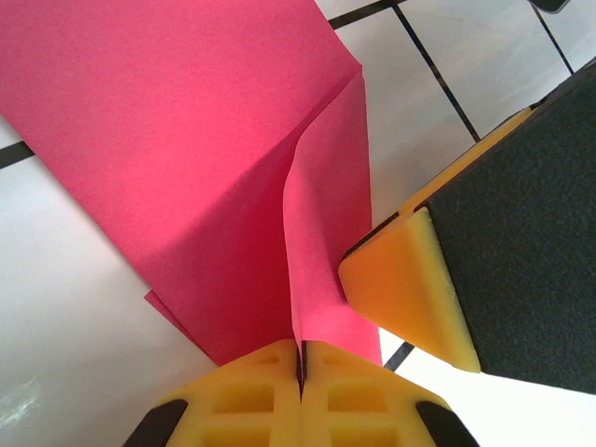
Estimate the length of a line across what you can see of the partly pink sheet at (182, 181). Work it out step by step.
Real size ≈ 8.4 cm
Endpoints: (61, 182), (368, 180)
Size in the image = √((368 - 61)² + (182 - 180)²) = 307 px
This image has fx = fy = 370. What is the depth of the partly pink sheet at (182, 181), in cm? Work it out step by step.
Distance from the camera = focal length × real size / size in the image = 370 × 8.4 / 307 = 10.1 cm
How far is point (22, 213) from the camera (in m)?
0.078
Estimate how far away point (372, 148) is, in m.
0.124
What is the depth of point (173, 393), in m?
0.067
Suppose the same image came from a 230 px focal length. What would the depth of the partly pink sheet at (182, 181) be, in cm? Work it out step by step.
Distance from the camera = focal length × real size / size in the image = 230 × 8.4 / 307 = 6.3 cm
